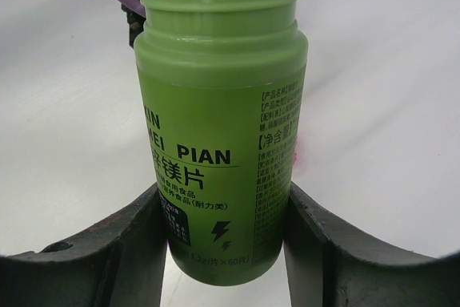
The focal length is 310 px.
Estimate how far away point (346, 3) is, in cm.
39.5
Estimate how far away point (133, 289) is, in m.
0.087
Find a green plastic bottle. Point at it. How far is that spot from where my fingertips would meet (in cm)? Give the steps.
Where the fingertips would meet: pixel (228, 188), depth ≈ 14.9 cm
Green plastic bottle: pixel (221, 48), depth ≈ 7.0 cm
Forward = object depth − fingertip depth = 7.0 − 14.9 = -7.9 cm
Right of the fingertips ≈ 0.0 cm
Down from the fingertips ≈ -4.2 cm
Total distance = √(forward² + right² + down²) = √((-7.9)² + 0.0² + (-4.2)²) = 8.9 cm
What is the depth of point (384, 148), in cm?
32.9
